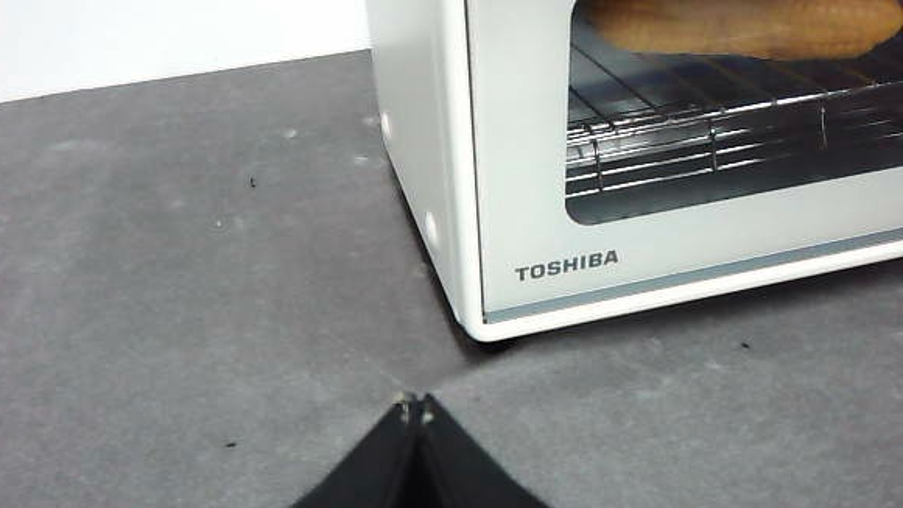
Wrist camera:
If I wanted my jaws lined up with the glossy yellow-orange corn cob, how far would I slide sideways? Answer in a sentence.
Laterally, the glossy yellow-orange corn cob lies away from the gripper tips by 16.6 centimeters right.

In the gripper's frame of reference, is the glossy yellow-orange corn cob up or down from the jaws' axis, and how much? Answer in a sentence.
The up/down offset of the glossy yellow-orange corn cob from the tool axis, in the end effector's frame, is 6.4 centimeters up.

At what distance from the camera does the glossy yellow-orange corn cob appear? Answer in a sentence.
The glossy yellow-orange corn cob sits 27.0 centimeters from the camera.

